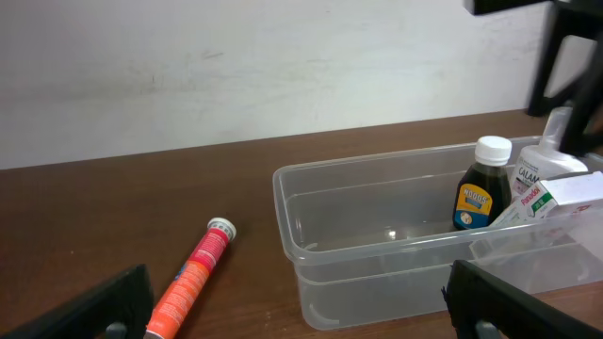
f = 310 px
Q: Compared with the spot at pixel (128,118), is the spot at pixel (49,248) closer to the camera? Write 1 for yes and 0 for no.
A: 1
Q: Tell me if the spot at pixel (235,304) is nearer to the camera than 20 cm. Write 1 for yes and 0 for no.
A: 0
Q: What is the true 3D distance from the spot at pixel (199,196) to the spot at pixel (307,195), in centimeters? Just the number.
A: 20.7
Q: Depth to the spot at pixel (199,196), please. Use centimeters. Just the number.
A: 45.9
